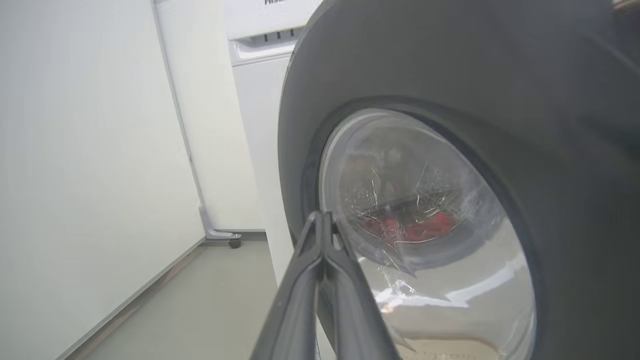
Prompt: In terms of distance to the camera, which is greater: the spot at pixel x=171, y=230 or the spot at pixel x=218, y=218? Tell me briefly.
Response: The spot at pixel x=218, y=218.

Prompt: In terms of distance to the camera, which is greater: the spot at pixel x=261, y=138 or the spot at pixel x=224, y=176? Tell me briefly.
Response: The spot at pixel x=224, y=176.

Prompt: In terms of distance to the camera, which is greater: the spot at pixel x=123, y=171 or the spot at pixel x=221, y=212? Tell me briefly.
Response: The spot at pixel x=221, y=212.

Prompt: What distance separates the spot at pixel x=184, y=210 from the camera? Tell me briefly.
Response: Its depth is about 42.5 inches.

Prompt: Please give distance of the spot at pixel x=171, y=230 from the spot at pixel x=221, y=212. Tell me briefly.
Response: ~9.0 inches

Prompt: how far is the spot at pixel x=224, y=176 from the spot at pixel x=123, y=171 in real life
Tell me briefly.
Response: Best guess: 14.8 inches.

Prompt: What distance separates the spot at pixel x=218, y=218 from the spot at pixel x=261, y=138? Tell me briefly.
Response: 35.7 inches

